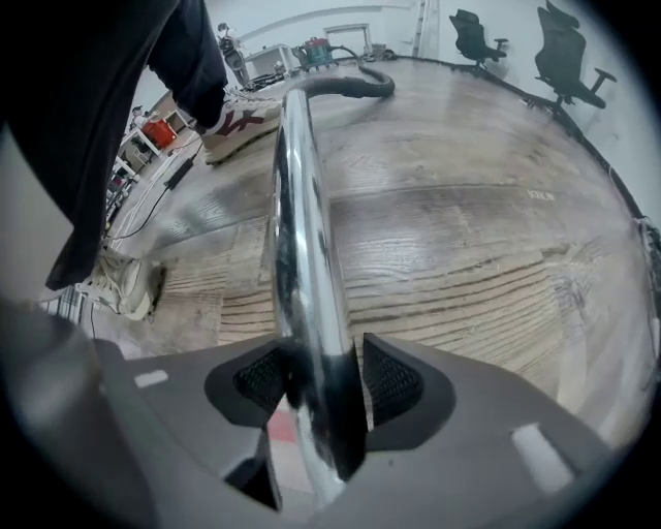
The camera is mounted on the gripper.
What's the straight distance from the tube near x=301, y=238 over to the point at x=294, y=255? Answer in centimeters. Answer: 1.2 cm
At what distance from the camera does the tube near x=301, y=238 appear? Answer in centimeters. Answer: 9.6 cm
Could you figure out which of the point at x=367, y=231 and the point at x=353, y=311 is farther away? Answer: The point at x=367, y=231
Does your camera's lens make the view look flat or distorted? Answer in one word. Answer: Distorted
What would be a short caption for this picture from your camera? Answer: Gripper holding a shiny metal tube
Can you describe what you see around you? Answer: My gripper is holding a shiny metal tube that joins a dark hose, above a grey wood-patterned floor. Someone in dark trousers and light-coloured shoes stands on the left. Further back there are black office chairs, pale walls and some equipment along the edge of the room.
